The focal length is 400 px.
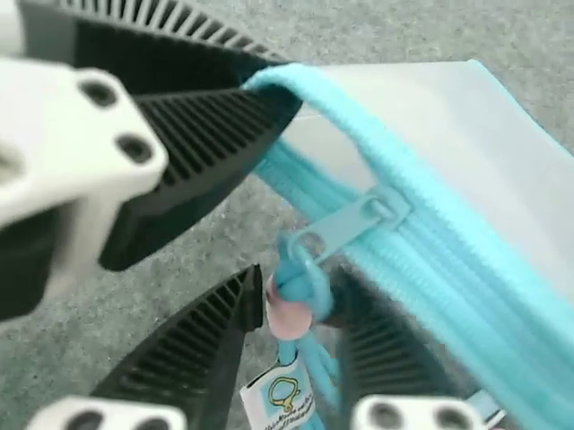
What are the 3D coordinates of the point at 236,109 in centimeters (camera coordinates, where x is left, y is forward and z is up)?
(1.3, 9.1, 2.4)

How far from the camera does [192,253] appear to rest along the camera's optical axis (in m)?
0.202

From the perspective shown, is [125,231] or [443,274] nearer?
[125,231]

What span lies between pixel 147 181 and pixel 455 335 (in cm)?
7.7

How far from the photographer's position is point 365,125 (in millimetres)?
98

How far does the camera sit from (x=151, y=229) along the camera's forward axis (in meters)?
0.064

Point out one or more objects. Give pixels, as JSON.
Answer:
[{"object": "pink bead", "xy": [289, 315]}]

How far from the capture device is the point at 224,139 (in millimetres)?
82

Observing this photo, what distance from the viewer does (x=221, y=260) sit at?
202 mm

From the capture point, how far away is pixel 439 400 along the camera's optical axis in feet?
0.247

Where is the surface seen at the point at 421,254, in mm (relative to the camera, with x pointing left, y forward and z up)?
(-31, 98, -10)

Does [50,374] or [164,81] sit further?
[50,374]

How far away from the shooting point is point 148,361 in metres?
0.088

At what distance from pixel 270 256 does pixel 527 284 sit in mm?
131

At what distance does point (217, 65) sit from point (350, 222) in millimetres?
53

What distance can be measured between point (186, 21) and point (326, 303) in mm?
80

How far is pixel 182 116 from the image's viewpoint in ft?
0.257

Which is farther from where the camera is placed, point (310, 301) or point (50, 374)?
point (50, 374)
